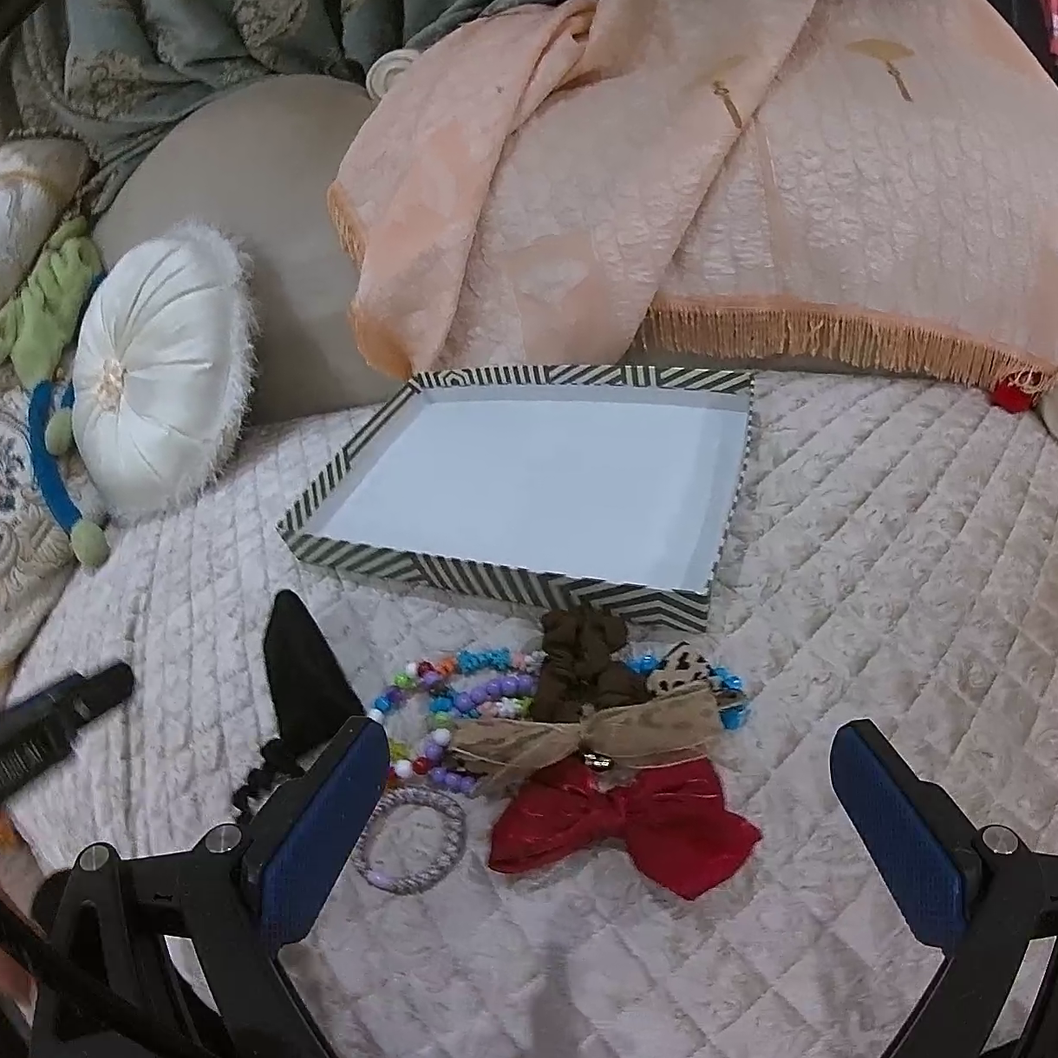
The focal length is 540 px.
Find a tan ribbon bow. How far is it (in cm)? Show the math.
Location: (675, 727)
Edge pixels: (460, 759), (719, 718)
Apparent size = √((719 - 460)² + (759 - 718)²) = 262 px
Physical size ≈ 11.1 cm
Distance from the camera = focal length × physical size / apparent size = 540 × 11.1 / 262 = 22.9 cm
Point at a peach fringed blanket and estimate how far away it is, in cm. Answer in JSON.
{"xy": [829, 160], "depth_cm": 31.4}
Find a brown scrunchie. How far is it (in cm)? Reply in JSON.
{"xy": [578, 676], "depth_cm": 25.4}
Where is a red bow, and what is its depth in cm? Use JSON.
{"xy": [684, 840], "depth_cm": 18.6}
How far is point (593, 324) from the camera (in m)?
0.438
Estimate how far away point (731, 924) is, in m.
0.182
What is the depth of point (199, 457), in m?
0.473
